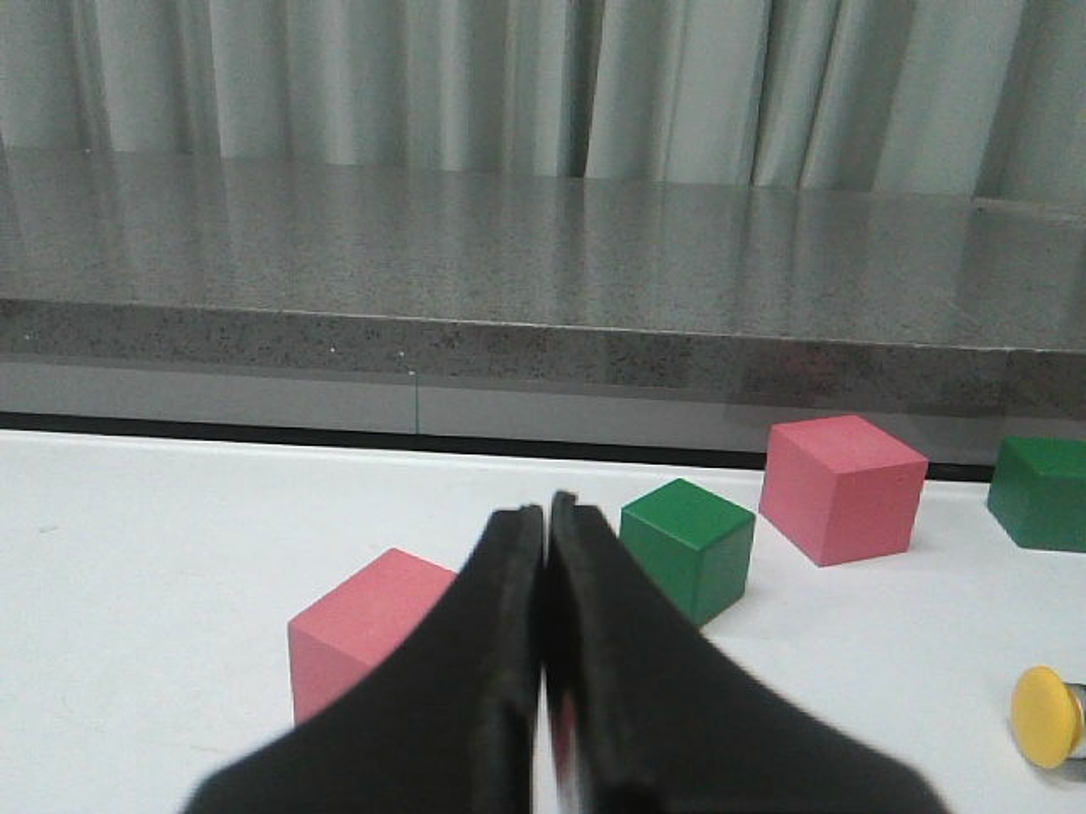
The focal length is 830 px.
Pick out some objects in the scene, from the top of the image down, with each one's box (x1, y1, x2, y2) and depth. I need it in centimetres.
- red cube: [760, 415, 928, 566]; 44.5 cm
- green cube: [988, 438, 1086, 553]; 47.5 cm
- green cube: [619, 478, 755, 626]; 39.0 cm
- red cube: [288, 549, 455, 722]; 30.6 cm
- yellow cylindrical object: [1011, 666, 1086, 768]; 33.1 cm

